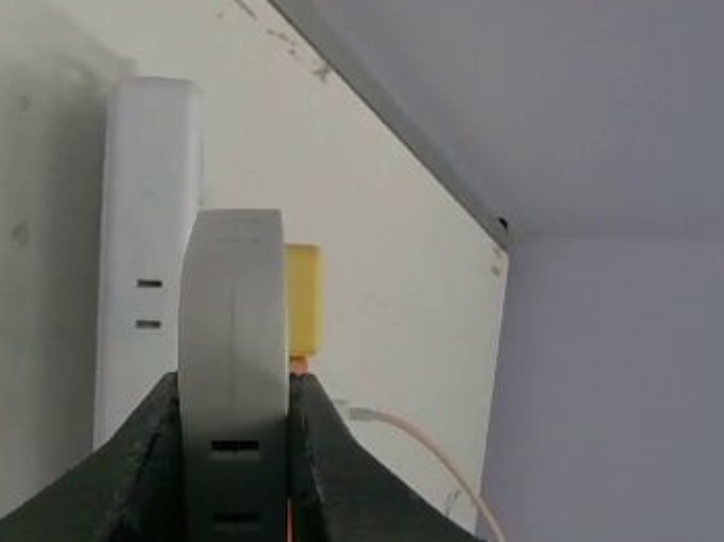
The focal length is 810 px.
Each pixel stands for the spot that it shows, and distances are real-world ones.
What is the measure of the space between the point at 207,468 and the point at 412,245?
1.623ft

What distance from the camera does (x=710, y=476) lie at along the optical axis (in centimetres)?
80.1

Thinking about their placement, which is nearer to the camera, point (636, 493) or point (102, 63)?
point (102, 63)

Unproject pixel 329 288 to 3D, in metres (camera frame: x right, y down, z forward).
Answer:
(-0.020, 0.010, 0.490)

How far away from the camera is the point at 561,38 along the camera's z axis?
484mm

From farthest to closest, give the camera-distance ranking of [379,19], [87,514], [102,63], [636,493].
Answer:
[636,493] → [379,19] → [102,63] → [87,514]

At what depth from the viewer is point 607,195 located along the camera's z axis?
0.75 meters

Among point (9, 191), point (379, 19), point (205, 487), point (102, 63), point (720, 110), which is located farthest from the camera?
point (720, 110)

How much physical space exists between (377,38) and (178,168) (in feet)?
0.94

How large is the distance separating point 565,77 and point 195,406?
46.3 cm

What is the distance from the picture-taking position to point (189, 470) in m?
0.12

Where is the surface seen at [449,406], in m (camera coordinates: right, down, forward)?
(0.075, 0.117, 0.715)

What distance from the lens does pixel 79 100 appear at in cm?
29.4

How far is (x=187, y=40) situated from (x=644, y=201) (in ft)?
1.72

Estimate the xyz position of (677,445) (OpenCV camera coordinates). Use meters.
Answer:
(0.305, 0.170, 0.817)

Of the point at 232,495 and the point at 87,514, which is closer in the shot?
the point at 87,514

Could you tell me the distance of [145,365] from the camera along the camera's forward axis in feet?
0.81

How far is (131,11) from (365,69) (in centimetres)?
23.2

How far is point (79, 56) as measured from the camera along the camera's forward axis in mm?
293

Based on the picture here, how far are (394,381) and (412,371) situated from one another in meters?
0.03

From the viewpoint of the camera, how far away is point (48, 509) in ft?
0.28

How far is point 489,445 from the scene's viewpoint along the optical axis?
87.9cm

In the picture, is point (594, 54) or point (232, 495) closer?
point (232, 495)
